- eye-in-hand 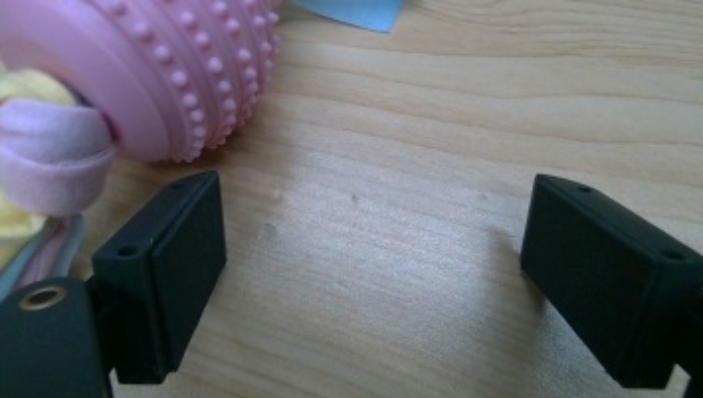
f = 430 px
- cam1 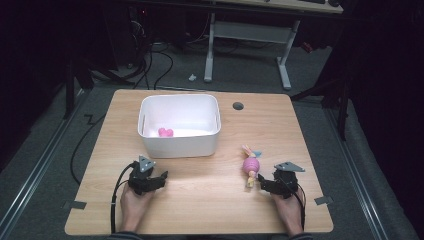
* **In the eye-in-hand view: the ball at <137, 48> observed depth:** 73 millimeters
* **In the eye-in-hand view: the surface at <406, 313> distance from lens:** 98 millimeters
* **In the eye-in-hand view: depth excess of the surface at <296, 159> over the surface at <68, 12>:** 45 millimeters
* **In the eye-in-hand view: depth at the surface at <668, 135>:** 121 millimeters
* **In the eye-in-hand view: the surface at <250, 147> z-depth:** 116 millimeters
